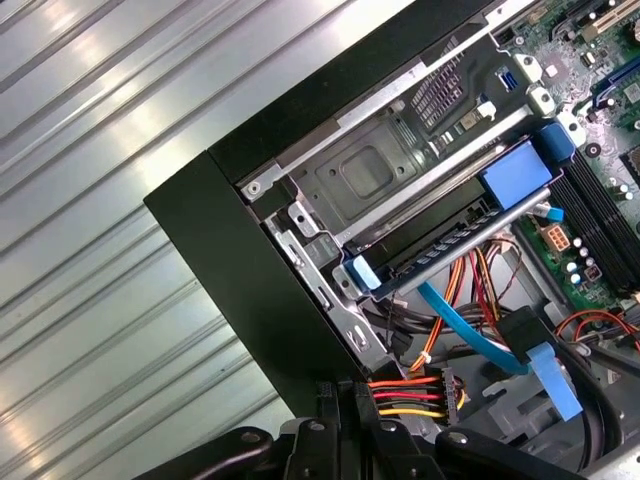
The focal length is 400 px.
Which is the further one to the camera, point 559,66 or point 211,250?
point 559,66

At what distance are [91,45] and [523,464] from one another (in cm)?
41.1

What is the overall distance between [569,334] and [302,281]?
0.269 metres

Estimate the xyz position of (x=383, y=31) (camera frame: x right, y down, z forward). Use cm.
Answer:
(2.6, -8.8, 16.2)

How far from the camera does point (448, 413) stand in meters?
0.165

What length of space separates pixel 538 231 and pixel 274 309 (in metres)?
0.249

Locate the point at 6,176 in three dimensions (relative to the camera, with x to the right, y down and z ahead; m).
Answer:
(-0.276, -0.060, 0.344)

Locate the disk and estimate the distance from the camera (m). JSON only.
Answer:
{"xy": [440, 244], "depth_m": 0.187}

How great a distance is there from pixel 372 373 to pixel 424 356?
10.3 cm

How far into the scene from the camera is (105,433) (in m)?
0.353

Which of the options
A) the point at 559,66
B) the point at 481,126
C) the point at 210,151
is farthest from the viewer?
the point at 559,66

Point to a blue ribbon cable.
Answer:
(470,330)

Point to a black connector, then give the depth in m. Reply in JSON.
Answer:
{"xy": [448, 390], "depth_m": 0.165}

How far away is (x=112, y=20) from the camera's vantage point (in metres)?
0.334

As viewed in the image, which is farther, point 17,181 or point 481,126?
point 17,181

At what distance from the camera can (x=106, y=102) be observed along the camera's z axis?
0.339 meters

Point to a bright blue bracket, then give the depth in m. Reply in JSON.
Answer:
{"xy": [514, 169], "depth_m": 0.179}

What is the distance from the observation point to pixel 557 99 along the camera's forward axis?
0.313 meters

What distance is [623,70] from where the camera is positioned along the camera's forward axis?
0.309 metres

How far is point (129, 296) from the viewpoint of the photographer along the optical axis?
34.8 centimetres

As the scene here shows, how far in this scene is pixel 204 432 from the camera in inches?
13.78
